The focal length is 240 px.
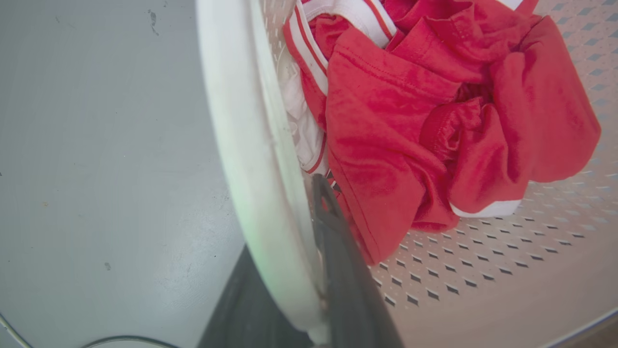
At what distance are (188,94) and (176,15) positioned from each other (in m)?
0.127

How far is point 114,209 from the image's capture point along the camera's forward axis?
371mm

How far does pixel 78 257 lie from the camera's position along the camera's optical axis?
1.208ft

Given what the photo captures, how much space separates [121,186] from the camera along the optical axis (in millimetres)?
371

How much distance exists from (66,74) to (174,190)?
0.250 meters

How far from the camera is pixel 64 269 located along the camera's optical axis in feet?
1.206

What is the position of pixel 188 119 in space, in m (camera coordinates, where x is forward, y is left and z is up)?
(0.378, 0.195, 0.075)

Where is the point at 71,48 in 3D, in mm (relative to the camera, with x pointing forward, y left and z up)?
(350, 377, 187)

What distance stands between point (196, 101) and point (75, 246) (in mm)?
311

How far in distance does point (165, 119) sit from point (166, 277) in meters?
0.257

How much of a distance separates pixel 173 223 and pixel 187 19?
0.330m

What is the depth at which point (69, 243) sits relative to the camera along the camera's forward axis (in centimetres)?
36.6

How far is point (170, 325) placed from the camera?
36.2cm

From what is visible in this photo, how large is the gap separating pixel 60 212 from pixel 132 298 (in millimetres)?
183

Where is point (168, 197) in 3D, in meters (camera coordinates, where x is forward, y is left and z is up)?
(0.377, 0.227, -0.051)

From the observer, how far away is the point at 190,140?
14.88 inches

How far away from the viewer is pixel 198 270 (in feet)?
1.255

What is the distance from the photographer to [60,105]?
0.354 meters
